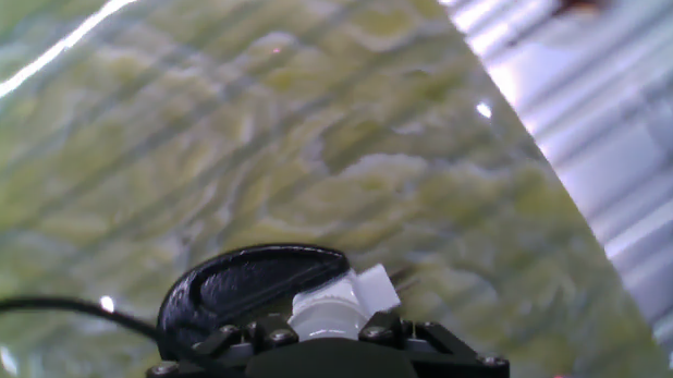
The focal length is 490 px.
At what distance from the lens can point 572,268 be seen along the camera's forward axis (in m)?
0.321

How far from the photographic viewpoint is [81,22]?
1.119 ft

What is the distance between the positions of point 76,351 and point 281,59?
0.245m

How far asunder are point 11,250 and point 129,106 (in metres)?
0.130

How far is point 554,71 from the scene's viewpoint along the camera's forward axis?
324 mm

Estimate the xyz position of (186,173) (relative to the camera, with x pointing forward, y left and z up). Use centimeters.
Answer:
(33.7, 10.2, 1.0)

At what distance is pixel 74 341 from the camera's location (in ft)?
1.122

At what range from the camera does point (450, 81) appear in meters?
0.326

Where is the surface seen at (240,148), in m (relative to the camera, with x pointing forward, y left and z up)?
(0.334, 0.066, 0.027)

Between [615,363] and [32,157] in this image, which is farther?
[32,157]

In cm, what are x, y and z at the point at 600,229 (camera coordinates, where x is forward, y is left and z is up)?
(32.2, -17.2, -2.6)

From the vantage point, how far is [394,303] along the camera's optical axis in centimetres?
31.2

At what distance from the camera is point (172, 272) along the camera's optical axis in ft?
1.108

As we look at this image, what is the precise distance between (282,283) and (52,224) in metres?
0.168

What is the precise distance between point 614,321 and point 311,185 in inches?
8.50

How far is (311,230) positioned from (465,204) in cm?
10.4

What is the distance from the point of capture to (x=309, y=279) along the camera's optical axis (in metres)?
0.311

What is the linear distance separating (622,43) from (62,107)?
0.379 meters

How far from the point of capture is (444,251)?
32.7 centimetres

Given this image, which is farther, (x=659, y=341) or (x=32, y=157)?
(x=32, y=157)

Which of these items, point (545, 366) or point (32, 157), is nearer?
point (545, 366)
